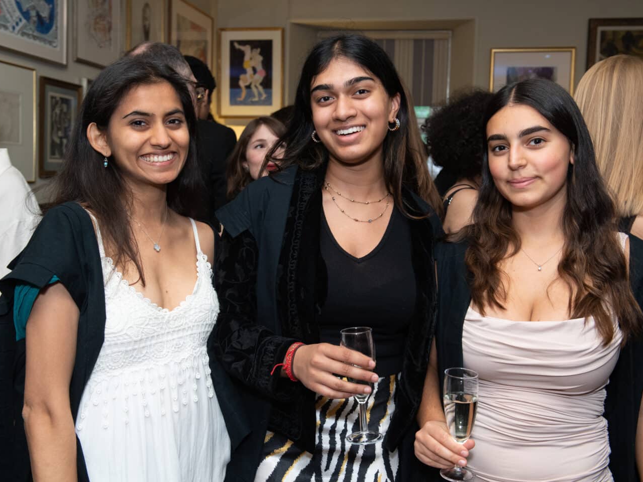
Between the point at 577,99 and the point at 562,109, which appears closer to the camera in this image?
the point at 562,109

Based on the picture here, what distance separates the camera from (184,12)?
629 cm

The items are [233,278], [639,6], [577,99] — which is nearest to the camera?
[233,278]

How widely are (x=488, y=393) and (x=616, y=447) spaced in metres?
0.41

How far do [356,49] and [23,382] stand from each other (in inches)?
49.3

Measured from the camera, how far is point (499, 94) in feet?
5.99

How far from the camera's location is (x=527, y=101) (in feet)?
5.73

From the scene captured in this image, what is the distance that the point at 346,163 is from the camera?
1964mm

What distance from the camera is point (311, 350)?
1.59 meters

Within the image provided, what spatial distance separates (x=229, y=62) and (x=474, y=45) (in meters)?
2.80

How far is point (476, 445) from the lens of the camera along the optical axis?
173cm

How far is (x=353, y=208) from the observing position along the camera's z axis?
1944 millimetres

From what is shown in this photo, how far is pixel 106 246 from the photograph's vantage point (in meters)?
1.63

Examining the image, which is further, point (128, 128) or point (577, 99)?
point (577, 99)

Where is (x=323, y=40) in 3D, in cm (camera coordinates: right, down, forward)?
(1, -60, 189)

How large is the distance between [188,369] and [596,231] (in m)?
1.20

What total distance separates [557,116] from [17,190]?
6.52 ft

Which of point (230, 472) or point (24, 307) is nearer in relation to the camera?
point (24, 307)

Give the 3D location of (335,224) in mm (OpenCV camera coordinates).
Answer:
(43, -50, 1892)

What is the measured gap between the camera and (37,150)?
13.1ft

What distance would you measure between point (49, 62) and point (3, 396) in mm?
3067

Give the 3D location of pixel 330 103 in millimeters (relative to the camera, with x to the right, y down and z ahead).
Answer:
(26, -397, 1838)

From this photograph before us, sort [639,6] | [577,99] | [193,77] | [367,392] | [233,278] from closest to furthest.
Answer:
[367,392] < [233,278] < [577,99] < [193,77] < [639,6]
